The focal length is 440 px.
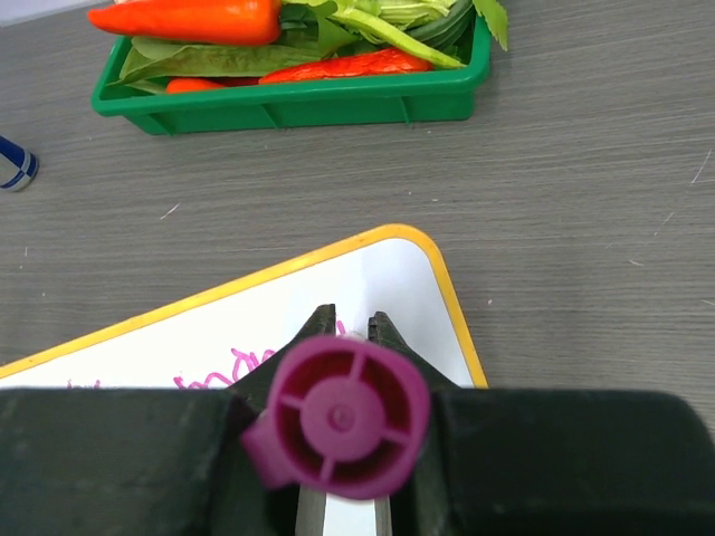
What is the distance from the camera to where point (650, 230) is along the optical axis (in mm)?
285

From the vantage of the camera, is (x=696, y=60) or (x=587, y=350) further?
(x=696, y=60)

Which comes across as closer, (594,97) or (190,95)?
(594,97)

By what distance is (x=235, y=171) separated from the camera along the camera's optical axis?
1.351 feet

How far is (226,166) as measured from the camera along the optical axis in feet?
1.37

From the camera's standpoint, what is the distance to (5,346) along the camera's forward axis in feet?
1.41

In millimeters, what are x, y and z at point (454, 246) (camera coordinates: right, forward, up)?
(70, 322, 16)

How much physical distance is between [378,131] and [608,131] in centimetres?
17.7

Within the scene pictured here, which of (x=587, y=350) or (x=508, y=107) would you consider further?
(x=508, y=107)

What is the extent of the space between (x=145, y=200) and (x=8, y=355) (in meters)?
0.20

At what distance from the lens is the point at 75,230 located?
45.3 centimetres

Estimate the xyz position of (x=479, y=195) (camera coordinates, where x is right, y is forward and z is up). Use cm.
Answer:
(9.1, 32.9, 5.4)

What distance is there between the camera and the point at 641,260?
0.28 meters

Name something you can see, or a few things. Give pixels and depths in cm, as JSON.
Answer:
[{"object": "marker", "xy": [341, 419], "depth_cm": 4.7}, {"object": "tray", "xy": [291, 109], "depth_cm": 37.0}]

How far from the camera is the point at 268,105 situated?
367 mm

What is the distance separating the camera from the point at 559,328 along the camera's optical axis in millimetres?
282

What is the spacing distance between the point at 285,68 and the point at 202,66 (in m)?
0.09

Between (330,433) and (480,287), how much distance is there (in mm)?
274
